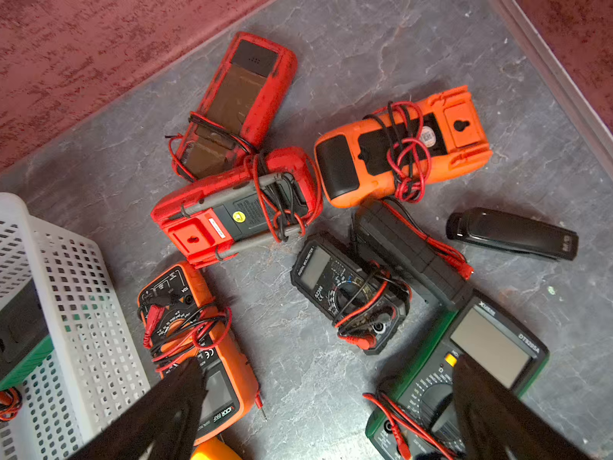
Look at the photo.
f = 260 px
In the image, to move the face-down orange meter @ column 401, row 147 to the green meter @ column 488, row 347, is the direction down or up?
down

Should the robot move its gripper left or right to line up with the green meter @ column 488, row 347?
right

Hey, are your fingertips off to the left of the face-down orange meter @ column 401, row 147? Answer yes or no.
yes

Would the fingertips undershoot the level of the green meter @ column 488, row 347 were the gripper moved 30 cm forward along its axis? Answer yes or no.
no

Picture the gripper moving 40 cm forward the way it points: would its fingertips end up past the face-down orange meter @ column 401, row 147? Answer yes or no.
yes

